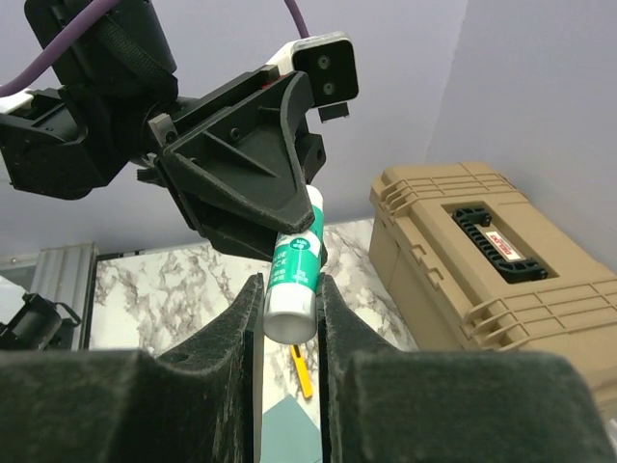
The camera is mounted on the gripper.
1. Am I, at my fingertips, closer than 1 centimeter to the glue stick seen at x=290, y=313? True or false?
false
